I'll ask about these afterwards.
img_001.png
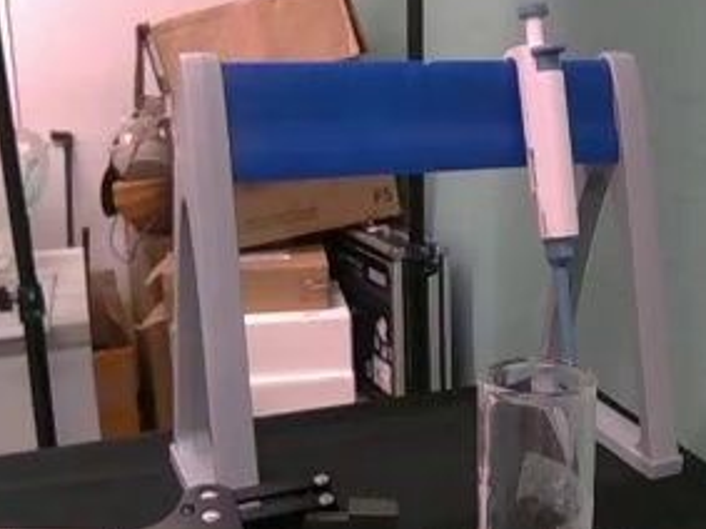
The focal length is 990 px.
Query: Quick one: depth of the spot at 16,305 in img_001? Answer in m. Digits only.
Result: 1.19
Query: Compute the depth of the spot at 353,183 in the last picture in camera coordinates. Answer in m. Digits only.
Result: 1.83
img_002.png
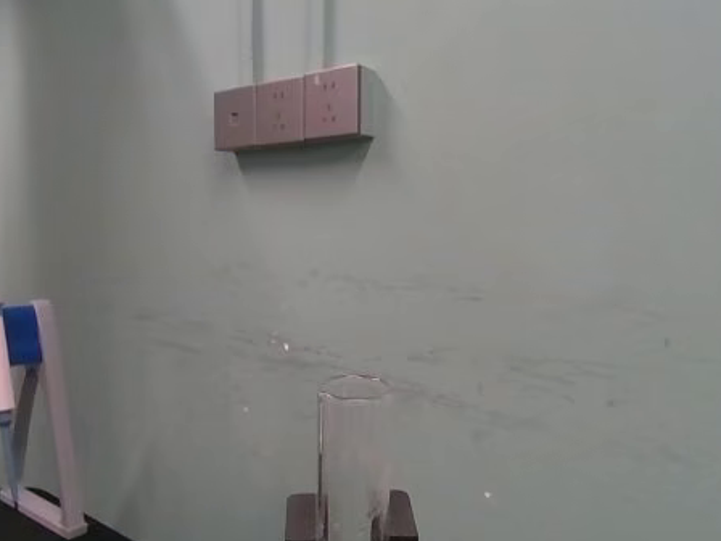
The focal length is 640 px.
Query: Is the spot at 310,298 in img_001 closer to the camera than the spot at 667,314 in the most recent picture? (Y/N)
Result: N
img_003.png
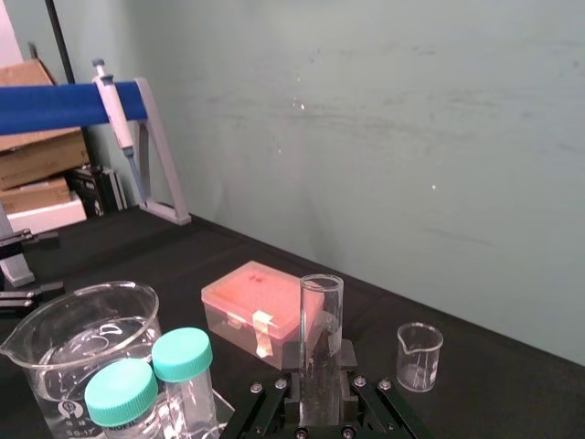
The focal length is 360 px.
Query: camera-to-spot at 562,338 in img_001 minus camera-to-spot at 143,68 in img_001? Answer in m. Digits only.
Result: -1.45
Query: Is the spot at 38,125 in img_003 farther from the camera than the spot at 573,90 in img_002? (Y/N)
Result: N
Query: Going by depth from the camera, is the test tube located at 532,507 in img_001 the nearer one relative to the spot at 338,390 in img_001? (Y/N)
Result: Y
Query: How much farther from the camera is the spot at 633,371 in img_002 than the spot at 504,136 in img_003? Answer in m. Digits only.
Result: 0.09
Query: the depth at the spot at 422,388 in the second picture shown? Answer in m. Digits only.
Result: 0.80
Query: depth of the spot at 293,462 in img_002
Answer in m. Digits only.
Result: 0.93
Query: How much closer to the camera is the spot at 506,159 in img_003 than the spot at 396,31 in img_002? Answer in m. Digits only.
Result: 0.22
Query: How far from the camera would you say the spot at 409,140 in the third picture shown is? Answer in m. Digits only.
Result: 0.68
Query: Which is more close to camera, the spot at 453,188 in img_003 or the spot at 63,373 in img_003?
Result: spot at 63,373 in img_003
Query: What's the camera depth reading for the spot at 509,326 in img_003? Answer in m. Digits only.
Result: 0.67
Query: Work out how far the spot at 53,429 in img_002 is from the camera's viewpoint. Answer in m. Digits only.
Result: 0.72
